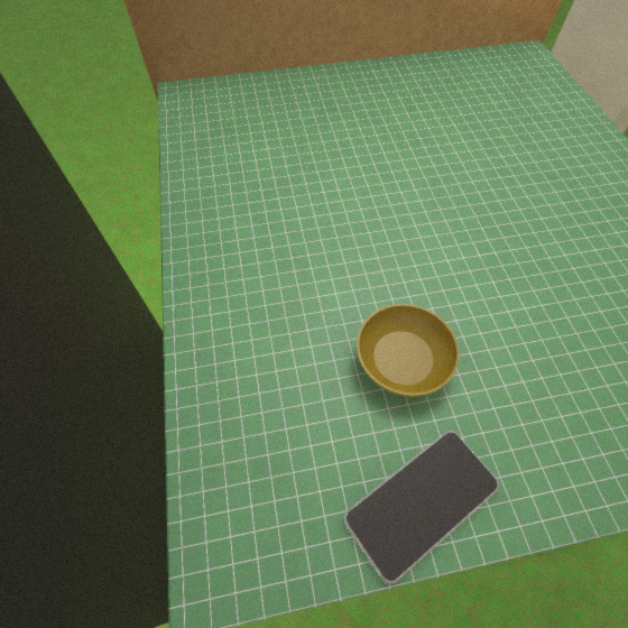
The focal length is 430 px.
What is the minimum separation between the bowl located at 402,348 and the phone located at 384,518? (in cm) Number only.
4
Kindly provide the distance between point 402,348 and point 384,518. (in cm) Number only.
18
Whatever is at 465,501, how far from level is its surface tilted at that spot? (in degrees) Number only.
0
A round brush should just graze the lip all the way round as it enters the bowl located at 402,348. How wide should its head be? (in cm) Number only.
10
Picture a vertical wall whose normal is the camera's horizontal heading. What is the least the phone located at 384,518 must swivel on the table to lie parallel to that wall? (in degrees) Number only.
35
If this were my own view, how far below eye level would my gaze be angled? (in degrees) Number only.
59
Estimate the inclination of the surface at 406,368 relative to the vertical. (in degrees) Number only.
90
